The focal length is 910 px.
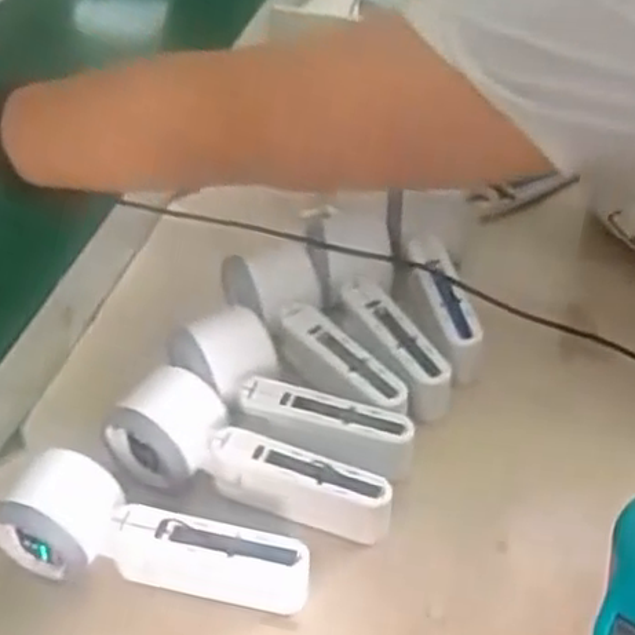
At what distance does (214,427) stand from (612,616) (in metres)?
0.353

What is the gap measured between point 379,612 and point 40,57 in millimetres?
1211

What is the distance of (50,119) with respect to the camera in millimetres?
604

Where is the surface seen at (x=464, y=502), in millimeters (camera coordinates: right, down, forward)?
(83, 103, 500)

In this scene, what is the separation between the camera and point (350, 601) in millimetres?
459

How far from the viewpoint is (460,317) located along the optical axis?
556 millimetres

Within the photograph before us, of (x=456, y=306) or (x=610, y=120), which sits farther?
(x=456, y=306)

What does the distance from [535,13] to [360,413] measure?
22.9cm

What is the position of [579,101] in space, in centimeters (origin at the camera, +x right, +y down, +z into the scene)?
(13.9, -11.3, 49.5)

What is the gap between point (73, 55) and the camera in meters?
1.453

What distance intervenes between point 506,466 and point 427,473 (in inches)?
1.80

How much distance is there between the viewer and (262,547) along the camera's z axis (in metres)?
0.448

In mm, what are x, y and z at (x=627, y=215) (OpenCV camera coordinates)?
(201, -65, 599)

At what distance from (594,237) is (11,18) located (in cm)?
102.4

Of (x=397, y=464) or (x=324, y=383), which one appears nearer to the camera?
(x=397, y=464)

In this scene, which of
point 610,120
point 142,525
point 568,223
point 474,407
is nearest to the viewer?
point 142,525

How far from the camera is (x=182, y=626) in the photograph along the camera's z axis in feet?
1.488

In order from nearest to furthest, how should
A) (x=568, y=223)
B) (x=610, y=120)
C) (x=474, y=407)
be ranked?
1. (x=610, y=120)
2. (x=474, y=407)
3. (x=568, y=223)

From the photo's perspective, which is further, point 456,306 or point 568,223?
point 568,223

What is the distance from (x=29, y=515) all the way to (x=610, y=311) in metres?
0.383

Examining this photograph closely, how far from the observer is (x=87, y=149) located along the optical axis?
614 millimetres

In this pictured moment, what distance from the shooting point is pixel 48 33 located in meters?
1.401

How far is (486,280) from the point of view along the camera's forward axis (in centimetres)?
62.7
